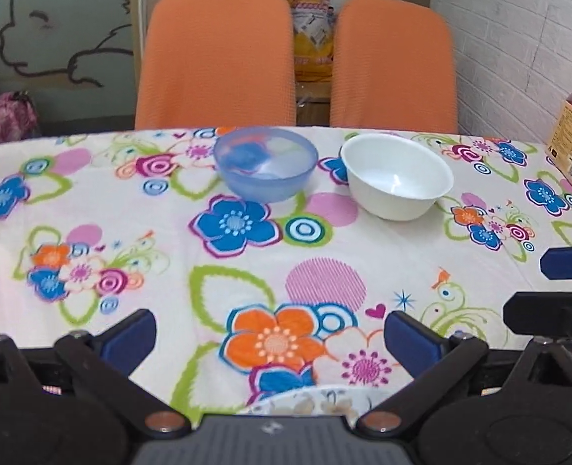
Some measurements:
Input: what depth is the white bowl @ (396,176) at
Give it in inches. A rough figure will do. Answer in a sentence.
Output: Measured from the camera, the white bowl @ (396,176) is 16 inches away.
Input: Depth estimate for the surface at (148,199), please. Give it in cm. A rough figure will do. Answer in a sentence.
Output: Along the camera's viewing axis, the surface at (148,199) is 35 centimetres out.
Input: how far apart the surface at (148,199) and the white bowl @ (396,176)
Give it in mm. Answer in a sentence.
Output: A string stretched from the surface at (148,199) to the white bowl @ (396,176) would measure 270 millimetres.
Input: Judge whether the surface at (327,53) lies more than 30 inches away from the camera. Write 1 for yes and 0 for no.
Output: 1
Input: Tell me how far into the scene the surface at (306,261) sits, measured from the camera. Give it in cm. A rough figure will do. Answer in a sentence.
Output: The range from the camera to the surface at (306,261) is 31 centimetres.
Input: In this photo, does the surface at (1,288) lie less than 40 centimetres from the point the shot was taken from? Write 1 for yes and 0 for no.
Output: 1
